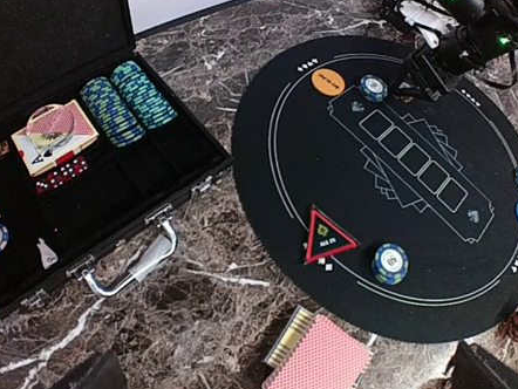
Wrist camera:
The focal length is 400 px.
<question>Is the marble inside a full-height crop that spans from the image's left edge to the gripper?</question>
<answer>yes</answer>
<question>To get farther from the marble, which way should the gripper slide sideways in the camera's view, left or right?</question>
<answer>right</answer>
